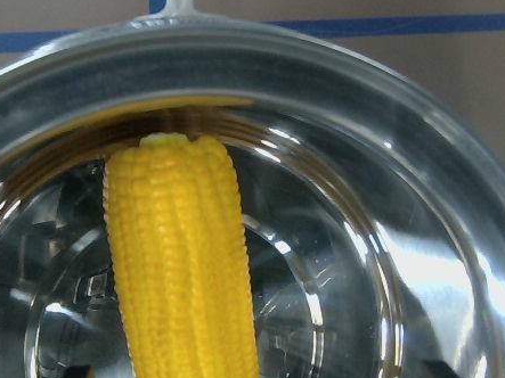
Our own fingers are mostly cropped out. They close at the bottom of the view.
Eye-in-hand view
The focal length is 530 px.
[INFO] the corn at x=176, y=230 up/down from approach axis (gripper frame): up: 0.040 m
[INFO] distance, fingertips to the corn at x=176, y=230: 0.053 m
